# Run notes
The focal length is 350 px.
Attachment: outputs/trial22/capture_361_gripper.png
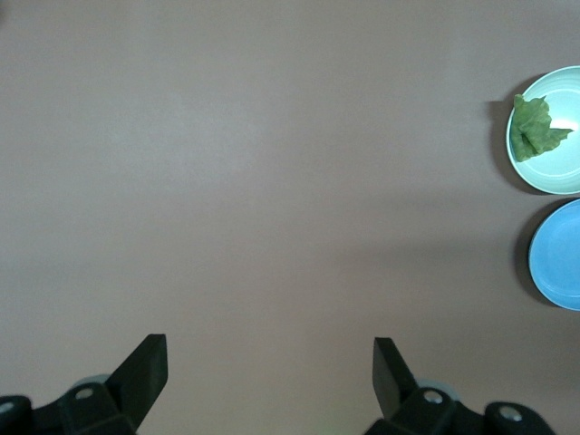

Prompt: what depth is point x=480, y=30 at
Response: About 55.8 cm

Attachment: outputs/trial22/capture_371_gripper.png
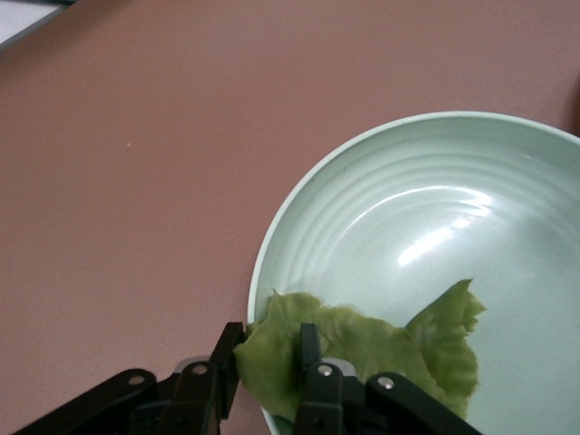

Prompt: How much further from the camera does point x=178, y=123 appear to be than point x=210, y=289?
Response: About 3.0 cm

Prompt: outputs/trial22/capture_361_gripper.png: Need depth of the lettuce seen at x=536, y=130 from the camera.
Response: About 55.7 cm

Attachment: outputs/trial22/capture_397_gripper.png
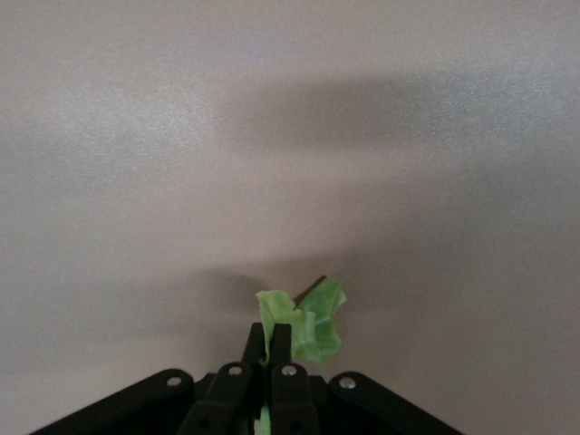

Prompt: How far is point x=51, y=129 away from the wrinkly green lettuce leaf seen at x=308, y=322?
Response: About 16.0 cm

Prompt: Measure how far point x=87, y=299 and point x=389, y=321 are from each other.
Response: About 17.4 cm

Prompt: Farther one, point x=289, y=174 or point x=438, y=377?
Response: Point x=438, y=377

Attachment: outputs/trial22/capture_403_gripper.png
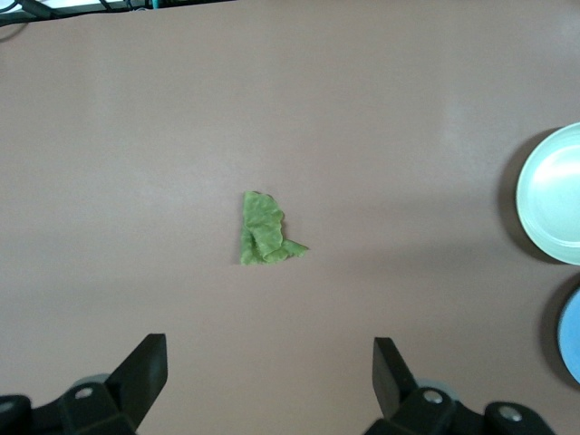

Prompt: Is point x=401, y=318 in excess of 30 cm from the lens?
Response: Yes

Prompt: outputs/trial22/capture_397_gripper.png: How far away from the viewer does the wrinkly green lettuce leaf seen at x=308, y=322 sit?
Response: About 16.9 cm

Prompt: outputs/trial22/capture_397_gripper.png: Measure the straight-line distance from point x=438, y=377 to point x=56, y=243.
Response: About 23.6 cm

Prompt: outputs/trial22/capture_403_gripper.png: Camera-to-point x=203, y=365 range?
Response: About 54.0 cm

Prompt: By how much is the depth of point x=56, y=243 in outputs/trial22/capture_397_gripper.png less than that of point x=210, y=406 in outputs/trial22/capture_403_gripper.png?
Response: 35.5 cm

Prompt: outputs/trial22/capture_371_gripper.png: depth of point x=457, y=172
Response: About 18.4 cm

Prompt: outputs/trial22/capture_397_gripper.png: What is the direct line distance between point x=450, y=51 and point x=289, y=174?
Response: About 9.9 cm

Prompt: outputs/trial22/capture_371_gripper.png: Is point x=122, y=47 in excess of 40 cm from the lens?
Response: No

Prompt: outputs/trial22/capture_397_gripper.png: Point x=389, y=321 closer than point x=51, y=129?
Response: No

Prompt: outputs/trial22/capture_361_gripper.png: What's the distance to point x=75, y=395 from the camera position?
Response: About 10.7 cm

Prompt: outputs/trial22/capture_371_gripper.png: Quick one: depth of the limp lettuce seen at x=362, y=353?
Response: About 15.3 cm

